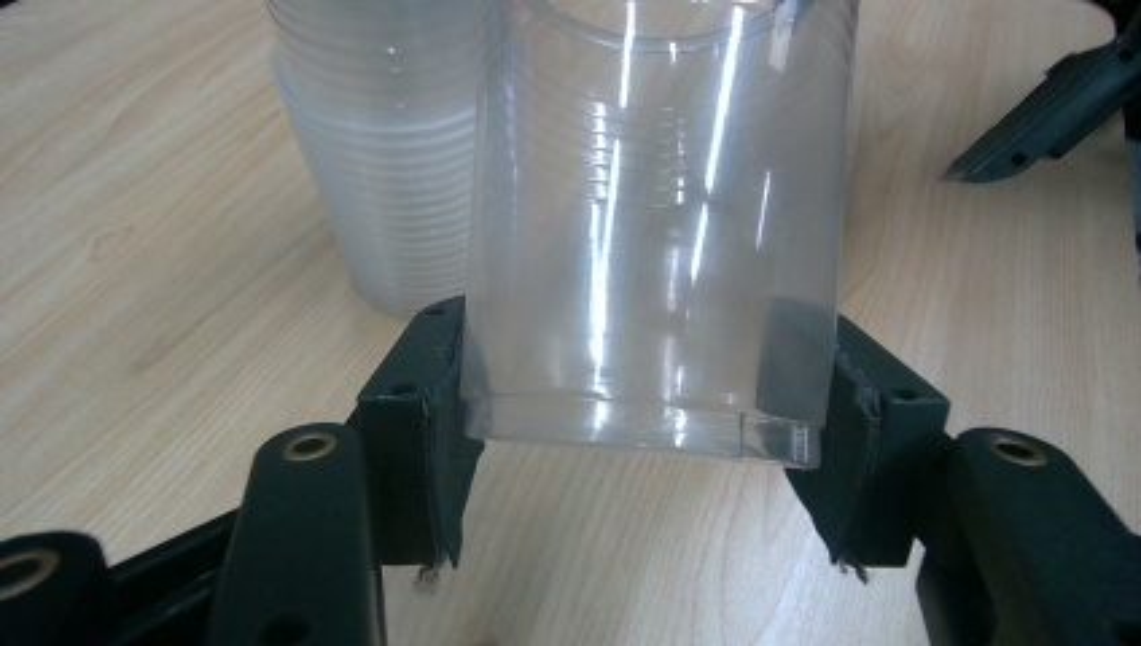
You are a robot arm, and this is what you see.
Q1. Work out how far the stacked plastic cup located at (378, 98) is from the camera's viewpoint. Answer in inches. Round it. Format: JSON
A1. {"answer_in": 6}

